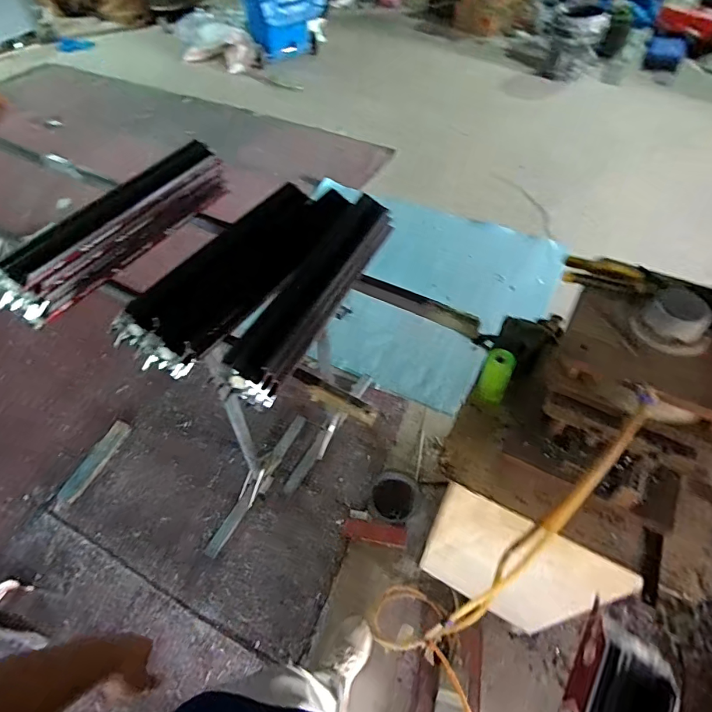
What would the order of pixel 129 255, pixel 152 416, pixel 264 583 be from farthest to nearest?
1. pixel 152 416
2. pixel 264 583
3. pixel 129 255

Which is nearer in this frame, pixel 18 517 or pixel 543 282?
pixel 18 517

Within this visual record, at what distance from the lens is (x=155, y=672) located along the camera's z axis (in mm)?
1346

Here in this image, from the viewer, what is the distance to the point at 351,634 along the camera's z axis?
4.330 ft

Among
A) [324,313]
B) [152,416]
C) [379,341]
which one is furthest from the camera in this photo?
[379,341]

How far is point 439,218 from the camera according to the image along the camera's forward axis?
7.841ft

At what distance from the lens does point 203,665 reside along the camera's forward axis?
1332mm

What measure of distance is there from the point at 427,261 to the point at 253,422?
1.246 meters

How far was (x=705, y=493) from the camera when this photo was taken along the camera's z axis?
748 mm

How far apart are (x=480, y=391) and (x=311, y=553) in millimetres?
1008

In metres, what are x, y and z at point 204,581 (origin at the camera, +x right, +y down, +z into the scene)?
(-0.518, 0.766, 1.501)

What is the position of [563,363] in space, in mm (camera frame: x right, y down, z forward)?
(287, 9, 623)

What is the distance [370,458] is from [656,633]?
102.0 cm

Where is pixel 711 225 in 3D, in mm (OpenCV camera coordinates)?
(1752, -650, 2224)

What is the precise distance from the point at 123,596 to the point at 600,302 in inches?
65.79

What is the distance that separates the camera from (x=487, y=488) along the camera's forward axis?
0.761m

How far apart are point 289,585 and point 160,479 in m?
0.663

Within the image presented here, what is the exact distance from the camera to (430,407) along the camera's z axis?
1878mm

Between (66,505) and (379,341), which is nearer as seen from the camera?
(66,505)

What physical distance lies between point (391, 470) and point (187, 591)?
81.2cm

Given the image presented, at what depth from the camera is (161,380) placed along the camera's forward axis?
1.968m

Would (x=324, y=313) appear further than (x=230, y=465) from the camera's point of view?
No

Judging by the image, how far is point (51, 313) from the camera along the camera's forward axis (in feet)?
3.220
